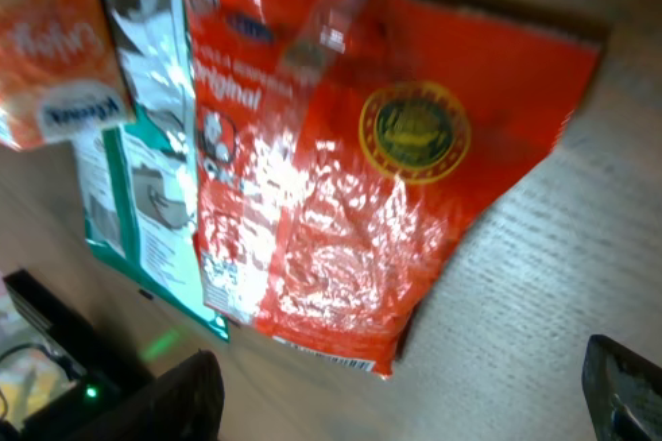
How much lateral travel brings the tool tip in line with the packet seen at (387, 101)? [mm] left: 1 millimetre
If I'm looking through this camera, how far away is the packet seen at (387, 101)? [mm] 116 millimetres
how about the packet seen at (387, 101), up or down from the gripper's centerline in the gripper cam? up
